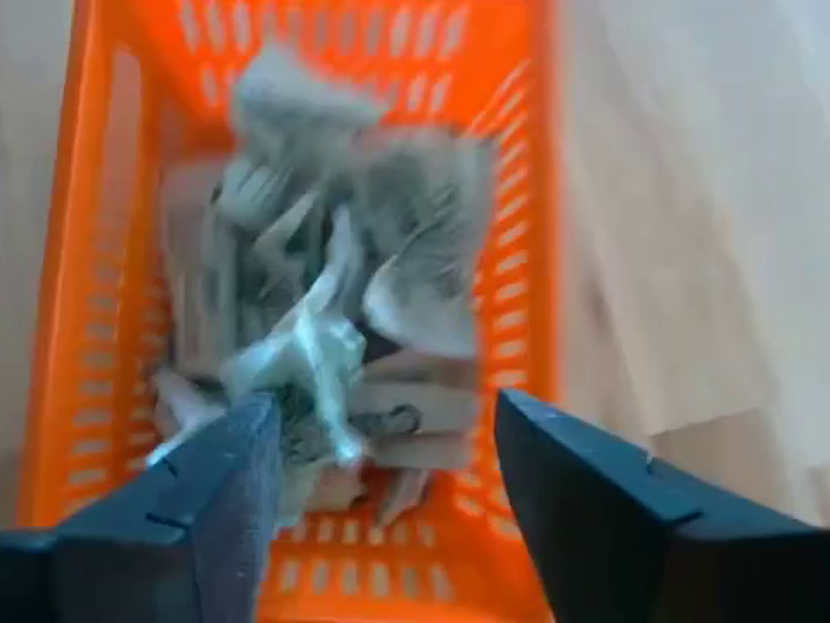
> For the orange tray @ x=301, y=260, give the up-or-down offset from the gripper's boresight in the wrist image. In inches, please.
Up: 0.6 inches
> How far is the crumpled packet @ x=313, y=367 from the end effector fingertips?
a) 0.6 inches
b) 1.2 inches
b
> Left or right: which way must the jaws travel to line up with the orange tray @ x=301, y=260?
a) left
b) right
a
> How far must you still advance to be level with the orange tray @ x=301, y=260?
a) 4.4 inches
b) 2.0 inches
b
